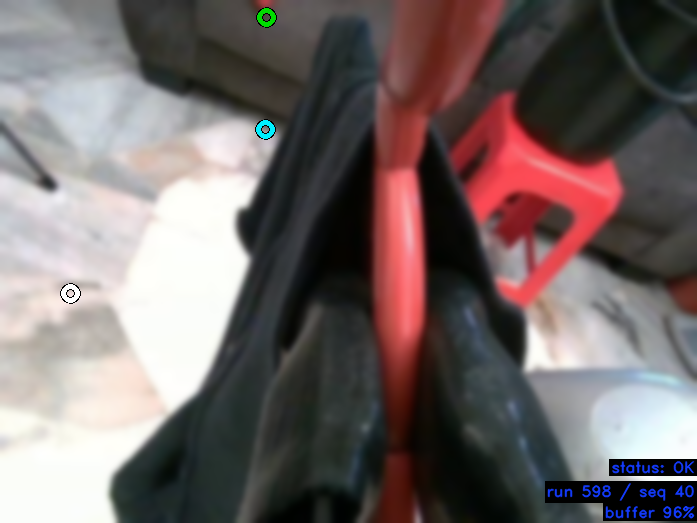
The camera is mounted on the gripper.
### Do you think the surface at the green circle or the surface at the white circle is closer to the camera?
surface at the white circle

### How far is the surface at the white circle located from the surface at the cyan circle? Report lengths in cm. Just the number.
70.2

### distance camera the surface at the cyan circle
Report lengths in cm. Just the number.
129.0

